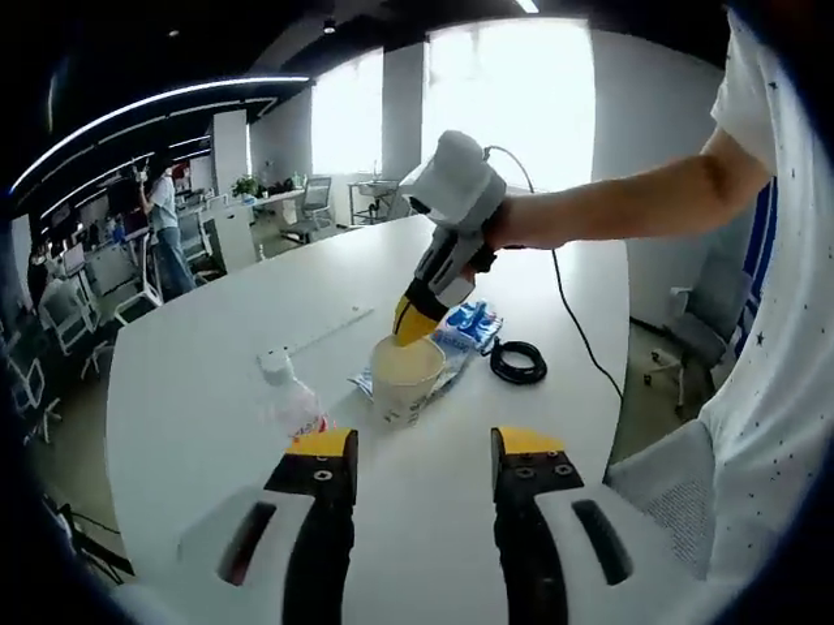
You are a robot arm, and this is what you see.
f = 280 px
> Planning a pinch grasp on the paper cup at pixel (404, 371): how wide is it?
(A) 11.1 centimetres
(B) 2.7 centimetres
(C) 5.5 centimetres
C
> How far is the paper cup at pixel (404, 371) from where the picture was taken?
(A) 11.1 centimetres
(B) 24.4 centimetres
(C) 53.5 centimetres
B
